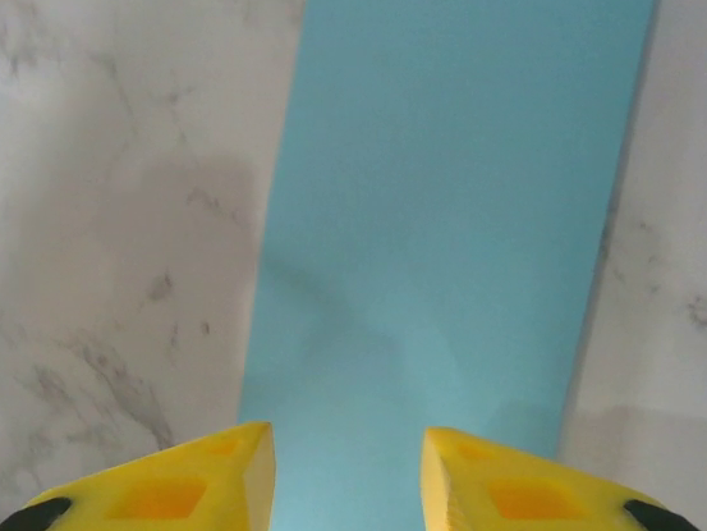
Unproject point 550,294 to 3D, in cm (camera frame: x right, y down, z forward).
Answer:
(5.0, 0.7, 12.8)

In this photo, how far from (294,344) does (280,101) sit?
79 millimetres

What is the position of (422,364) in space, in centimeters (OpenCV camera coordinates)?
(1.9, 2.8, 14.3)

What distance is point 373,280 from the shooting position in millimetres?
149

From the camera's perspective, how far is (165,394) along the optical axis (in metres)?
0.187

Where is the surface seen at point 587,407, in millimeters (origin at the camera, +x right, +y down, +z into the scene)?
(57, 35, 124)

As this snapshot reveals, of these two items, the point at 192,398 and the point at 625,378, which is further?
the point at 192,398

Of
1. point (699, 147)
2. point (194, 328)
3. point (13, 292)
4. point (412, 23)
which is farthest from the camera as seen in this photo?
point (13, 292)

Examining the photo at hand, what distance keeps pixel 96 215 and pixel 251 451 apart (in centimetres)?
16.3

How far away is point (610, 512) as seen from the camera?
0.204ft

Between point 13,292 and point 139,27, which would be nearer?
point 139,27

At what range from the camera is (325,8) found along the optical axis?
157 millimetres

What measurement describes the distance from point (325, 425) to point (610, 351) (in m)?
0.084

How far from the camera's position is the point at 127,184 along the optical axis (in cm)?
19.6

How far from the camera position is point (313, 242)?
158 mm

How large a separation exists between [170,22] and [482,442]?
0.599ft

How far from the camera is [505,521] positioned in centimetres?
6.1

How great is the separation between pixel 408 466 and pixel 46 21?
0.240 meters

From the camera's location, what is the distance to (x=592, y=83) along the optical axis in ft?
0.403

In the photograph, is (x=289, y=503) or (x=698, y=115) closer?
(x=698, y=115)

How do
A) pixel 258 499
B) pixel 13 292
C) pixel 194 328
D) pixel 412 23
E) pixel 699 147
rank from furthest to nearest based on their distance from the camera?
1. pixel 13 292
2. pixel 194 328
3. pixel 412 23
4. pixel 699 147
5. pixel 258 499

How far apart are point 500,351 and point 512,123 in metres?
0.060

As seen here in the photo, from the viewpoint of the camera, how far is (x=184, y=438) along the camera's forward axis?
7.18 inches
